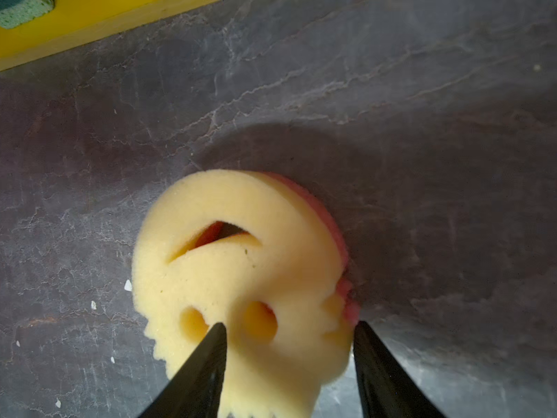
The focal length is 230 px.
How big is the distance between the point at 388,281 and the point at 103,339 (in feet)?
0.733

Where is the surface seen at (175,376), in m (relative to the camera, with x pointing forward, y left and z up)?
(0.070, 0.030, -0.045)

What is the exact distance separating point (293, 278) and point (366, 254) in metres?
0.043

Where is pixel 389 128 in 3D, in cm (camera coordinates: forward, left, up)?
(10.3, -5.0, 3.4)

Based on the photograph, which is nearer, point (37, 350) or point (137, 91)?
point (137, 91)

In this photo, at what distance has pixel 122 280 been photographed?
0.605 feet

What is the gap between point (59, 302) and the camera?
221mm

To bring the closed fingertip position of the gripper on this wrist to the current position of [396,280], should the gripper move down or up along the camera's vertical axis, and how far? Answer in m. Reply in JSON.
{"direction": "up", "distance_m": 0.018}

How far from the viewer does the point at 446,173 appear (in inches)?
3.78

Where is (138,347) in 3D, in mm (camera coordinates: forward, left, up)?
(182, 104, -97)

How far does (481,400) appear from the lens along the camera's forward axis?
97 mm

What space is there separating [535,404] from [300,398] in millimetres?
92

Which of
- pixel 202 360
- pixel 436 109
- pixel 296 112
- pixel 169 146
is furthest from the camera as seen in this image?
pixel 169 146

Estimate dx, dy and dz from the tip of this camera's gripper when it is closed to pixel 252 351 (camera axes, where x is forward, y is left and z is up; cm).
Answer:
(0.1, 1.3, -0.6)

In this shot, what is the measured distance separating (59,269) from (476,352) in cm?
30.3

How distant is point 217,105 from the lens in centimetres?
13.9

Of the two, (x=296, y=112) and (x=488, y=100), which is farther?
(x=296, y=112)

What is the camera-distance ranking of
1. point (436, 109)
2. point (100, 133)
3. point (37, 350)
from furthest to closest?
point (37, 350) > point (100, 133) > point (436, 109)

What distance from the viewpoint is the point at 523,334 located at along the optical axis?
0.090 m

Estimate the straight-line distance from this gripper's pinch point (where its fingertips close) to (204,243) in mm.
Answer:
53

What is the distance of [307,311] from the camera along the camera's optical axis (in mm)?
87

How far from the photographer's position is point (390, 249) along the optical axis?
10.7 centimetres

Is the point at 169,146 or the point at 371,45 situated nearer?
the point at 371,45

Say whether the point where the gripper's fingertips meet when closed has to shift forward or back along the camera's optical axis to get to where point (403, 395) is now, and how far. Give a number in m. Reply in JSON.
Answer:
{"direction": "back", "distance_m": 0.035}

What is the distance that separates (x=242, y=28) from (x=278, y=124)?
0.055 meters

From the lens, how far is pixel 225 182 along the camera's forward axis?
0.317ft

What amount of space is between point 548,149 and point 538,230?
0.093 ft
